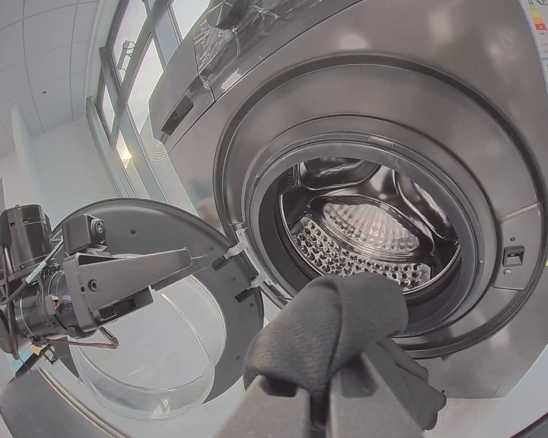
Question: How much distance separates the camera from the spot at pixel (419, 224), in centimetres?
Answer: Approximately 41.9 centimetres.

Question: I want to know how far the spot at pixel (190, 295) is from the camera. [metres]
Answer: 0.324 metres.

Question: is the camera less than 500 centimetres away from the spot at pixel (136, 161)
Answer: yes

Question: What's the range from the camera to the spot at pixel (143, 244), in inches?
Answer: It's roughly 11.7 inches from the lens.

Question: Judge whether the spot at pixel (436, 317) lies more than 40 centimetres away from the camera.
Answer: no

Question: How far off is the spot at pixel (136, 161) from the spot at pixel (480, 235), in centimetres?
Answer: Best guess: 320.3 centimetres.

